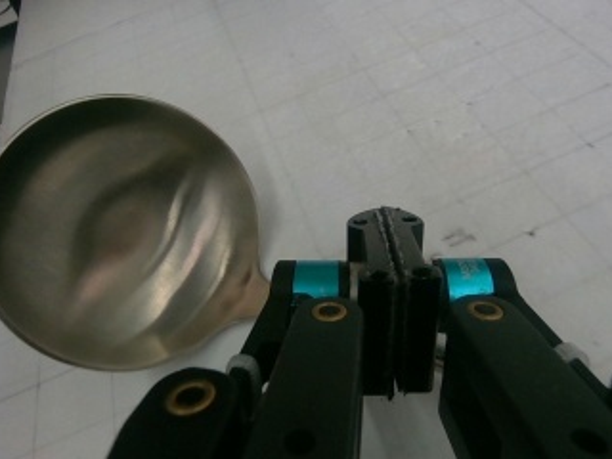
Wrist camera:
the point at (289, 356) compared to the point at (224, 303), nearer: the point at (289, 356)
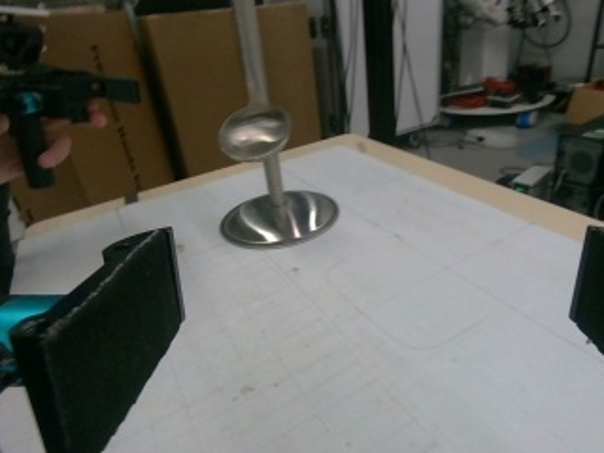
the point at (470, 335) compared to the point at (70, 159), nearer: the point at (470, 335)
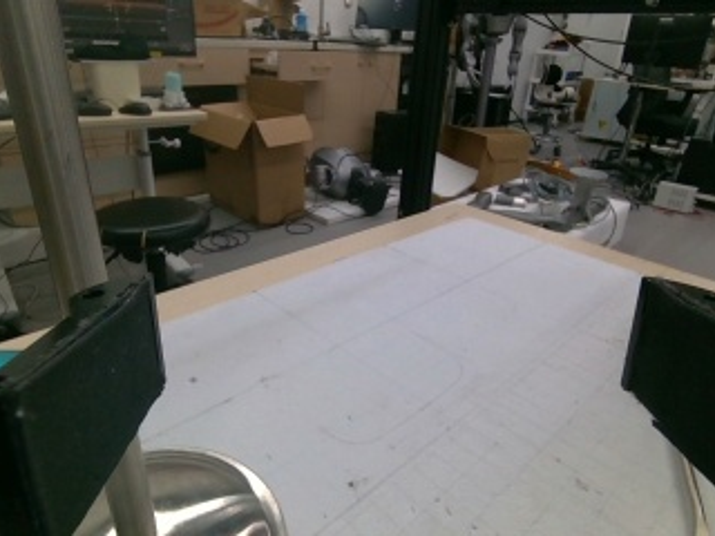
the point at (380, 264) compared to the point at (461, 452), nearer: the point at (461, 452)
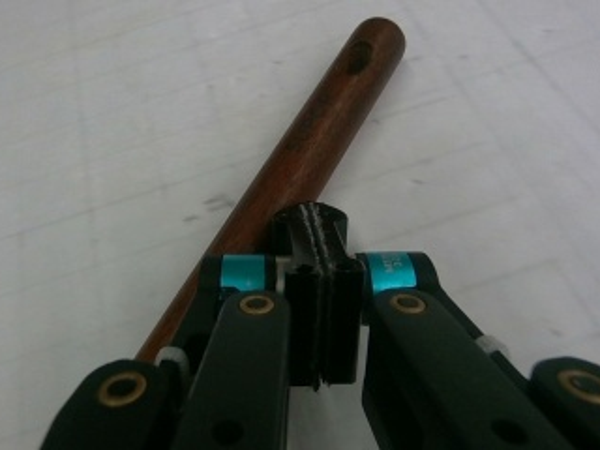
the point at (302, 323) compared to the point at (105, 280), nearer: the point at (302, 323)
